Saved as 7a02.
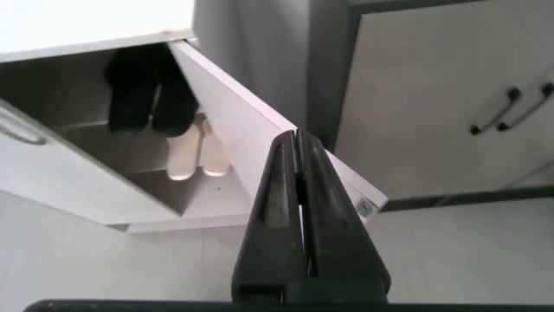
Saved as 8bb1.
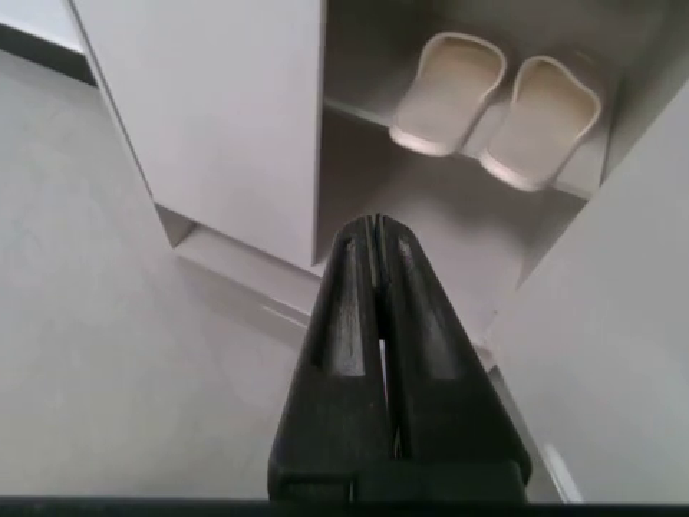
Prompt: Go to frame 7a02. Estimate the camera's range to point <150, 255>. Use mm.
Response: 1108

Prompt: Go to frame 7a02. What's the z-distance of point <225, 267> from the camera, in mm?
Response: 1083

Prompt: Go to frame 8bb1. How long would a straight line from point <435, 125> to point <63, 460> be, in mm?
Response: 757

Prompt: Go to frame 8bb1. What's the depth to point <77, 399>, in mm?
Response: 785

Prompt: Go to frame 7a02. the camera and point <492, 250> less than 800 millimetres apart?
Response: No.

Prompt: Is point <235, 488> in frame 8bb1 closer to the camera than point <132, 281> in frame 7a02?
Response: Yes.

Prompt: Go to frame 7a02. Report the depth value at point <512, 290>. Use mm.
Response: 986

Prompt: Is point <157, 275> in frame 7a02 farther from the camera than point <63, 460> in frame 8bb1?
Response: Yes.

